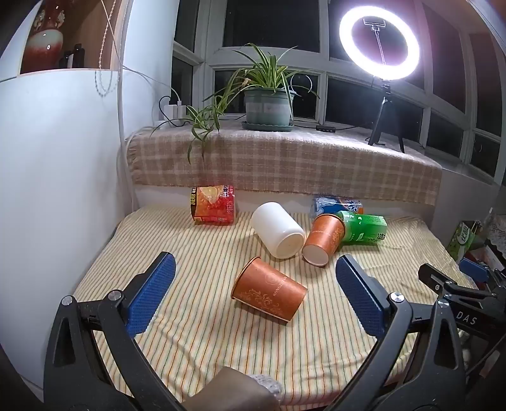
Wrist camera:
Does a rightward nudge carry the blue pack at (336, 204) toward the centre or away from the centre of the image?
Options: toward the centre | away from the centre
away from the centre
After a quarter turn clockwise of the image, which of the white cup or the potted plant lies closer to the right edge?
Options: the potted plant | the white cup
the potted plant
